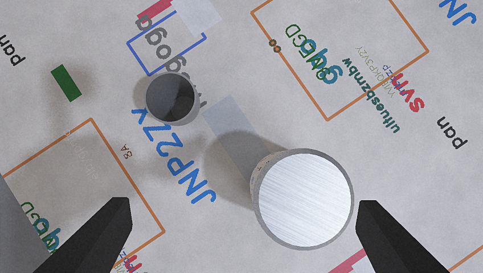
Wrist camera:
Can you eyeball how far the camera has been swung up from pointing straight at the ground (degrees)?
4
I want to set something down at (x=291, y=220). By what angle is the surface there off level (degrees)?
0
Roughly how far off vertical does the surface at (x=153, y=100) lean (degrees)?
3
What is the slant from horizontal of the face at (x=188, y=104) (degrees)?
0
